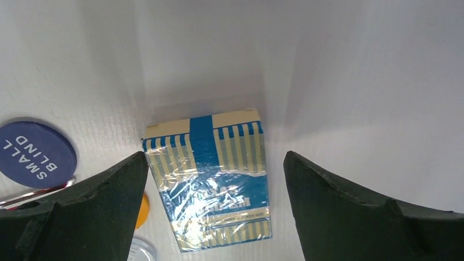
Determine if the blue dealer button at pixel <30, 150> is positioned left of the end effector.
Yes

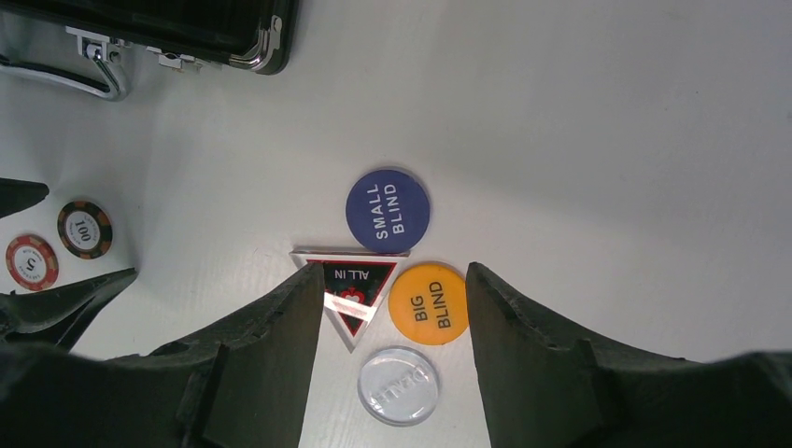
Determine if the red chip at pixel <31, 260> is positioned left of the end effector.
Yes

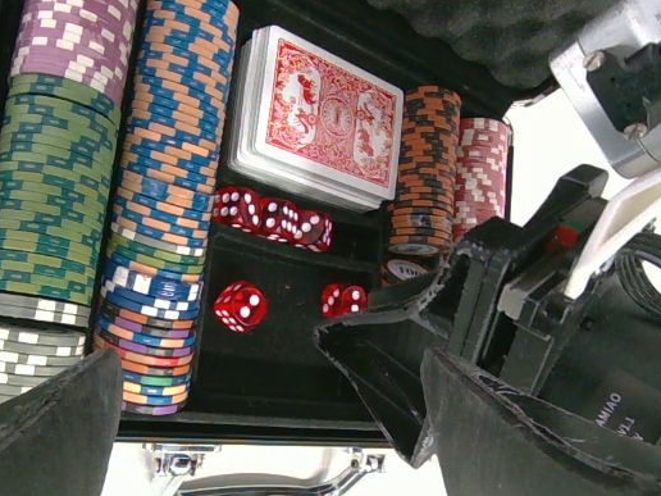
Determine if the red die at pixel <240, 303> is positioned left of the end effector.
Yes

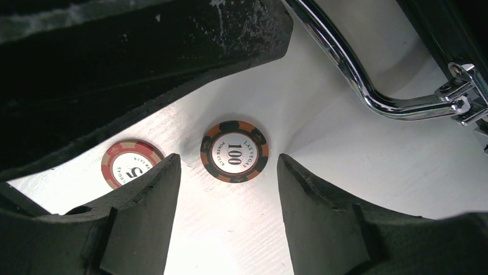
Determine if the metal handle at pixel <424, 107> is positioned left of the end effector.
No

